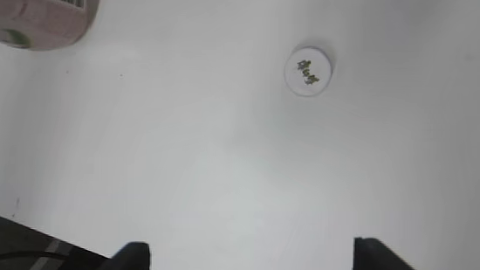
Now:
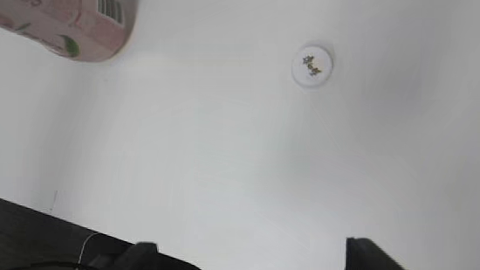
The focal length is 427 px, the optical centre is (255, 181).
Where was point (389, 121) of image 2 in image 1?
[392, 140]
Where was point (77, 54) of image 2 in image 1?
[29, 45]
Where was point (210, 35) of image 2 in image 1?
[190, 25]
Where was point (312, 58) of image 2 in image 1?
[308, 62]
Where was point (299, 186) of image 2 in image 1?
[286, 207]
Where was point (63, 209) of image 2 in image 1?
[22, 214]
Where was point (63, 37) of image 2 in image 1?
[8, 31]
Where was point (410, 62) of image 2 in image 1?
[422, 74]
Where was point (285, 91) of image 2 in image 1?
[275, 98]
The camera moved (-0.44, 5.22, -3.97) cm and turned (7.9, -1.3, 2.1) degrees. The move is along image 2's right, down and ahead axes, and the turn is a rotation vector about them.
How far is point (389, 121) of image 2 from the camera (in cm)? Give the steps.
In image 1: (392, 140)
Lens distortion: small
Without the rotation = (392, 140) rotated by (-7.9, 1.3, -2.1) degrees = (402, 194)
Parallax in y = 194 - 121 = 73 px
Pixels from centre = 194 - 181 = 13 px
Depth = (focal length * move down - pixels from centre * move ahead) / parallax = (427 * 5.22 - 13 * (-3.97)) / 73 = (2228.94 - (-51.61)) / 73 = 2280.55 / 73 = 31.2 cm
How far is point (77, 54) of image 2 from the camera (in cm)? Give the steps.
In image 1: (29, 45)
Lens distortion: small
Without the rotation = (29, 45) rotated by (-7.9, 1.3, -2.1) degrees = (45, 116)
Parallax in y = 116 - 54 = 62 px
Pixels from centre = 116 - 181 = -65 px
Depth = (focal length * move down - pixels from centre * move ahead) / parallax = (427 * 5.22 - (-65) * (-3.97)) / 62 = (2228.94 - 258.05) / 62 = 1970.89 / 62 = 31.8 cm
